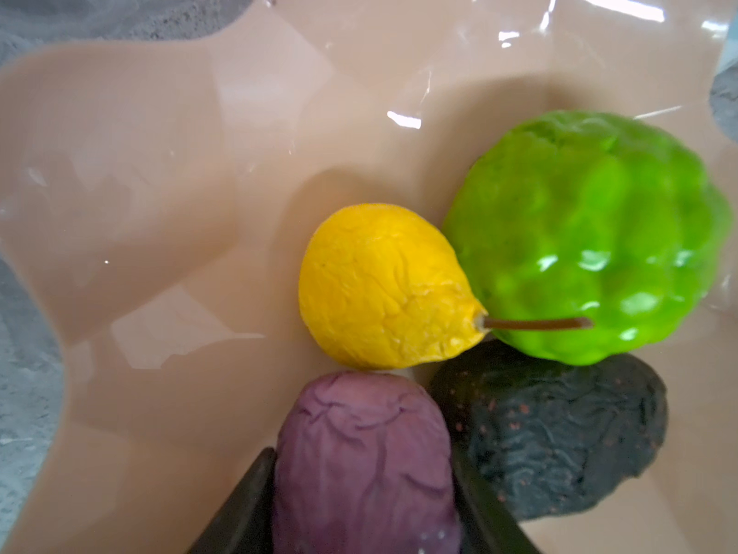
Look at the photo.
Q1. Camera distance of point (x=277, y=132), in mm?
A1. 90 millimetres

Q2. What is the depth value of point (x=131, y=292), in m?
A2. 0.073 metres

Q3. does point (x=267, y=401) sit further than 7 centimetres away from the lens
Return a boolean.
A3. true

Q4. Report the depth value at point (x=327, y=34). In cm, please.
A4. 8.6 centimetres

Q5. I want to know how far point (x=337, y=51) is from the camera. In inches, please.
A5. 3.5 inches

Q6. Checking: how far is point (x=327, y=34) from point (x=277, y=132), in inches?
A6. 1.1 inches

